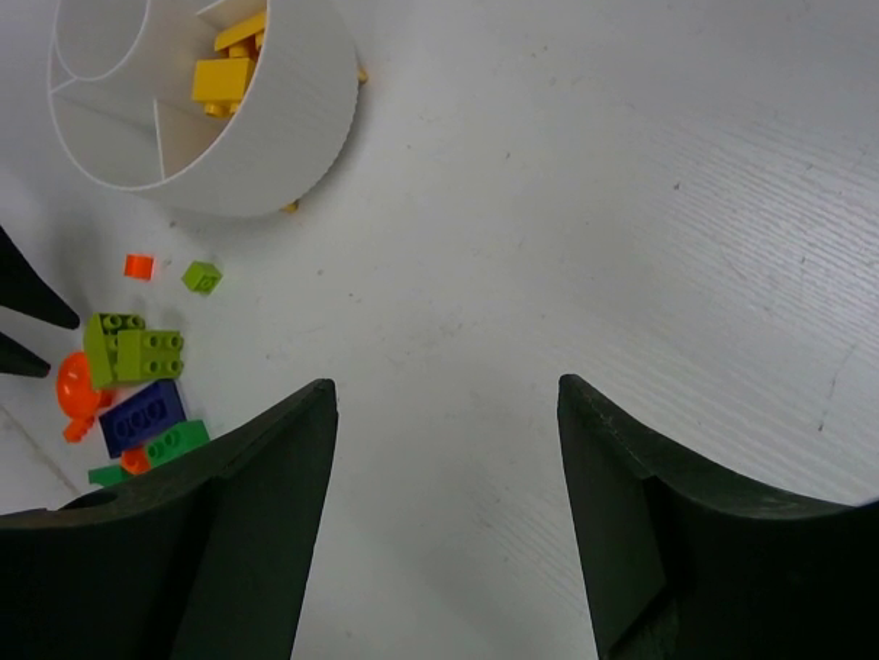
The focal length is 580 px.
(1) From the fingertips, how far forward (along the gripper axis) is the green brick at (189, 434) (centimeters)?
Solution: 9 cm from the fingertips.
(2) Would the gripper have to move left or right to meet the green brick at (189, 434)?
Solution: Should be left.
